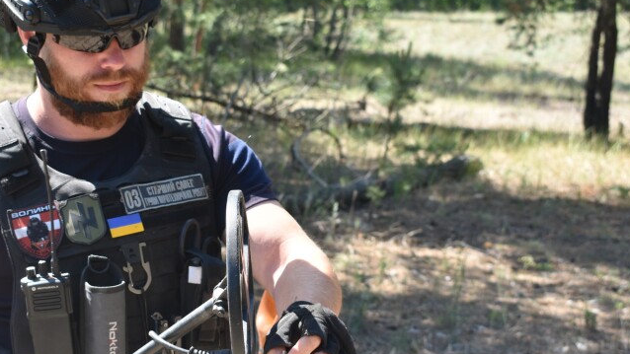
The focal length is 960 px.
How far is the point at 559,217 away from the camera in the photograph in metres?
8.40

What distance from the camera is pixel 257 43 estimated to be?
10911 millimetres

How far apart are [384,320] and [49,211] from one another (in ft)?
12.5

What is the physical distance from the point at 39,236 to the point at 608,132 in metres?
13.5

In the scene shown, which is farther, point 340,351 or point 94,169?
point 94,169

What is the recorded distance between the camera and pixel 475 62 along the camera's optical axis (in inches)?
1244

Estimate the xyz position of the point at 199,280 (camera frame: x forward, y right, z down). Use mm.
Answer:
(2051, -247, 223)

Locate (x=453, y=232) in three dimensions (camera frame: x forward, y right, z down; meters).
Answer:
(7.79, 1.12, 0.45)

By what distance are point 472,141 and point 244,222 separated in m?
11.1

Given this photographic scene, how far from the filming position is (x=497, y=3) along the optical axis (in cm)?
6022

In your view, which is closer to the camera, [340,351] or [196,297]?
[340,351]

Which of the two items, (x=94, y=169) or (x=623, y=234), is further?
(x=623, y=234)

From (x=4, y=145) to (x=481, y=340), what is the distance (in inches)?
148

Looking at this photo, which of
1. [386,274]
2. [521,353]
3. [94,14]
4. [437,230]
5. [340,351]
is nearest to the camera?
[340,351]

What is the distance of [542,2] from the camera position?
44.5 feet

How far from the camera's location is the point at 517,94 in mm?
24368

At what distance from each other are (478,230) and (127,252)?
6.10 m

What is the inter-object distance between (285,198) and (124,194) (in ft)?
18.2

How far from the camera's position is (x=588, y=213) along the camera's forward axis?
336 inches

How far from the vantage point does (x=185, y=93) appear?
9.47 m

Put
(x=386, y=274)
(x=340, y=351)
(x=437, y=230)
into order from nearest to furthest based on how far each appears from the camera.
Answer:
(x=340, y=351)
(x=386, y=274)
(x=437, y=230)

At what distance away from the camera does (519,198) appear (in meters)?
9.01

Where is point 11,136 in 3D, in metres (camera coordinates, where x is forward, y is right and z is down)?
(2.03, -0.65, -0.09)
